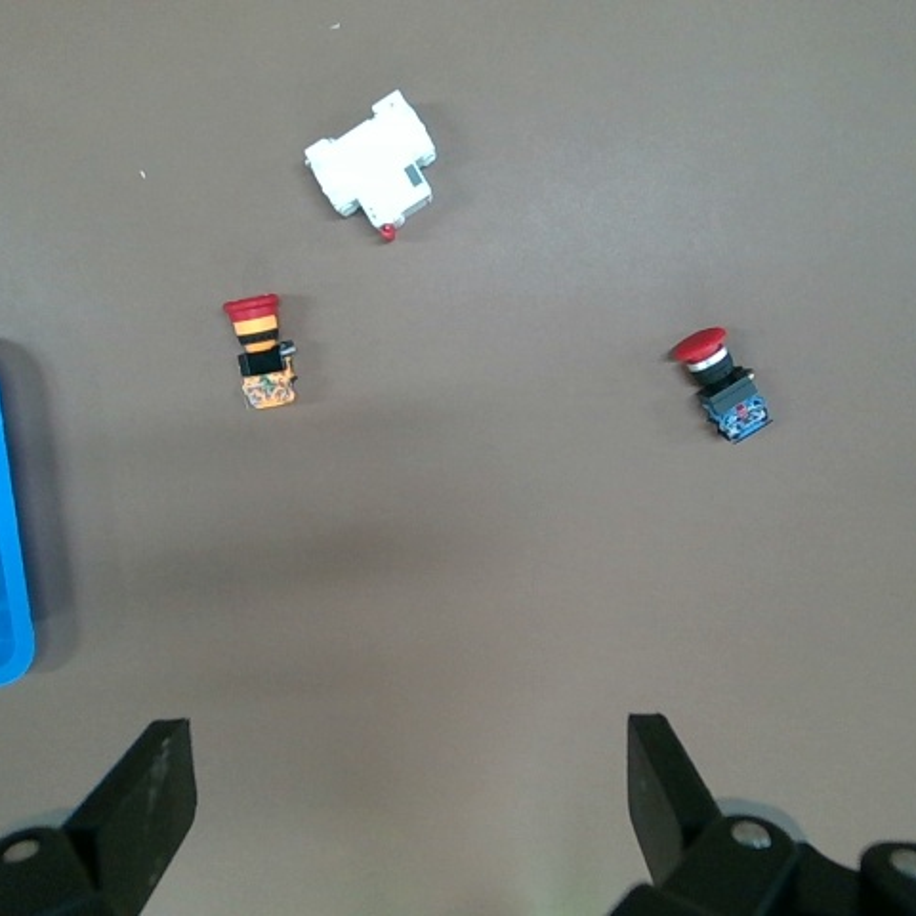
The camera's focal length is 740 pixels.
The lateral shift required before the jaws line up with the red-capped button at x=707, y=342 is 18.6 cm right.
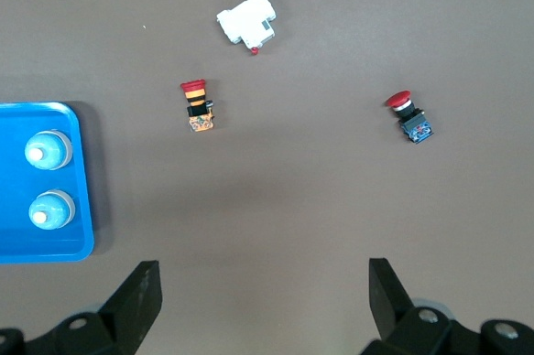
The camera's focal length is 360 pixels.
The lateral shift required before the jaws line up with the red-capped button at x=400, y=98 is 18.4 cm right.
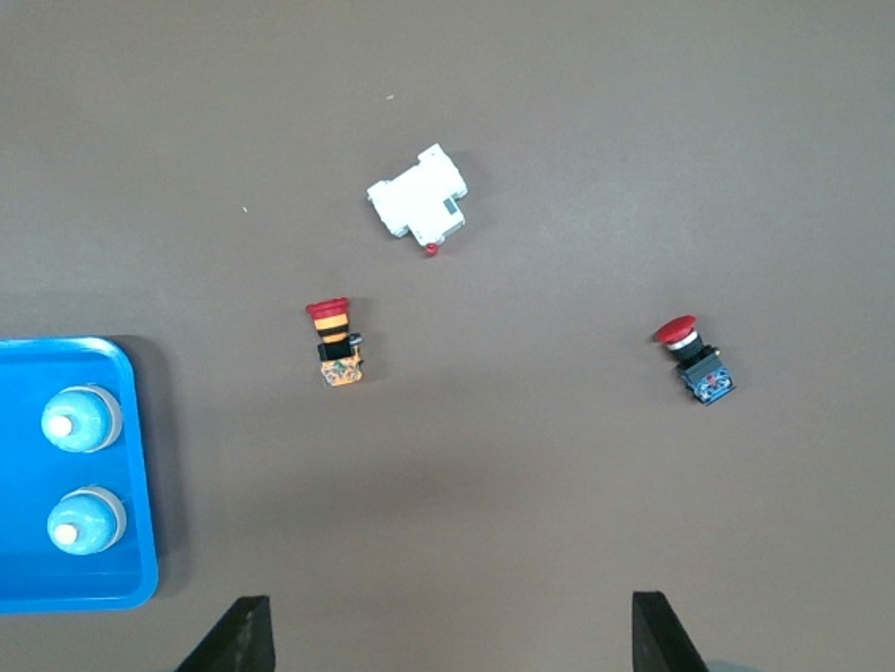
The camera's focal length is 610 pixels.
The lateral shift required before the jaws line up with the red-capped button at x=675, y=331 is 17.7 cm right.
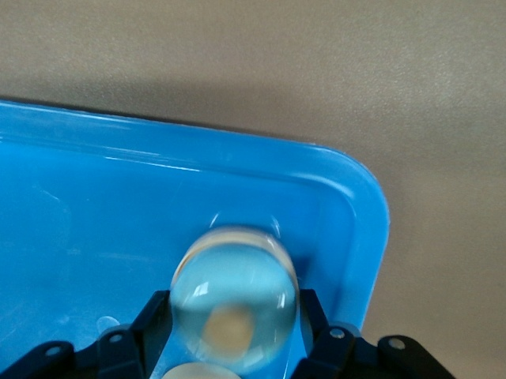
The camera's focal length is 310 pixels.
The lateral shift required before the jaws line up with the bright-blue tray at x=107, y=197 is 6.8 cm left.
